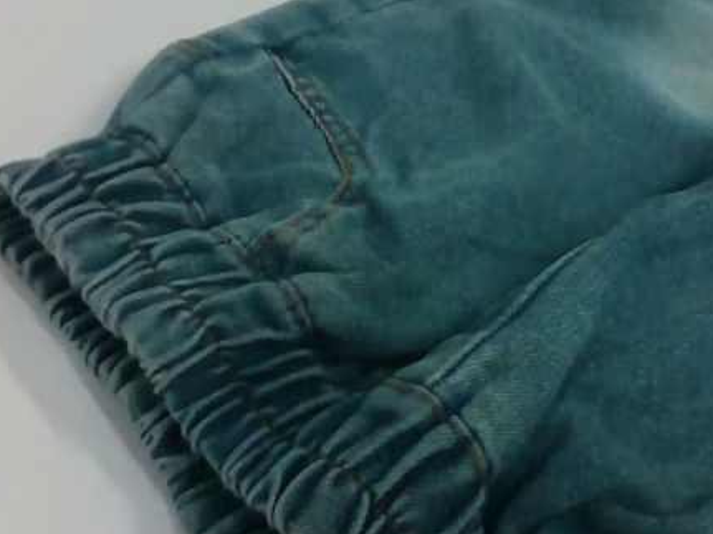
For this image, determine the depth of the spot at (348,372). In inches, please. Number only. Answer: 11.5
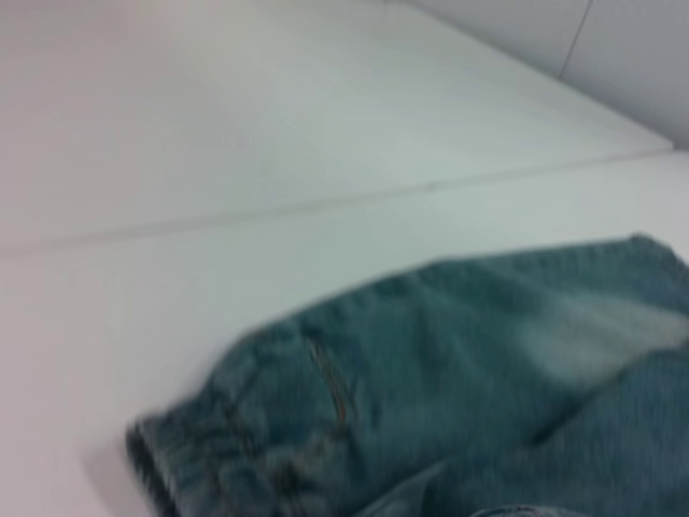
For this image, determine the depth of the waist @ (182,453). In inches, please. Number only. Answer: 11.8
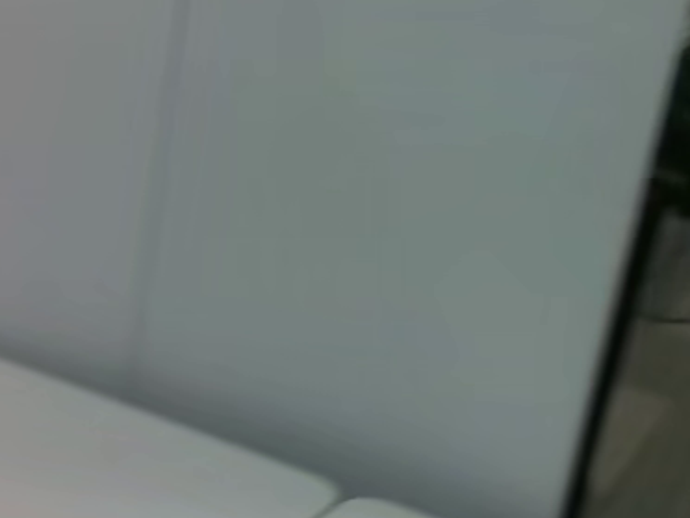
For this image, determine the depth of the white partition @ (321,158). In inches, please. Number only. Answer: 35.2
